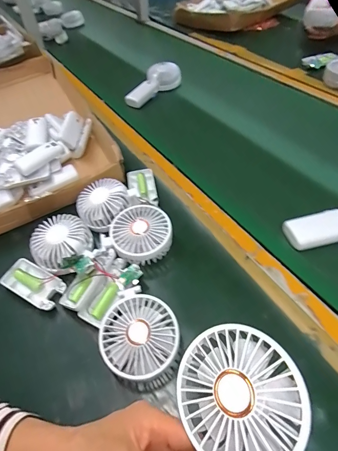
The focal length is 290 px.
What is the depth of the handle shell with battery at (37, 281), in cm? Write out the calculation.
Endpoints: (3, 274), (55, 306)
Physical size: about 8.6 cm
Apparent size = sqrt((55 - 3)^2 + (306 - 274)^2) = 61 px
Depth = focal length * physical size / apparent size = 290 * 8.6 / 61 = 40.9 cm
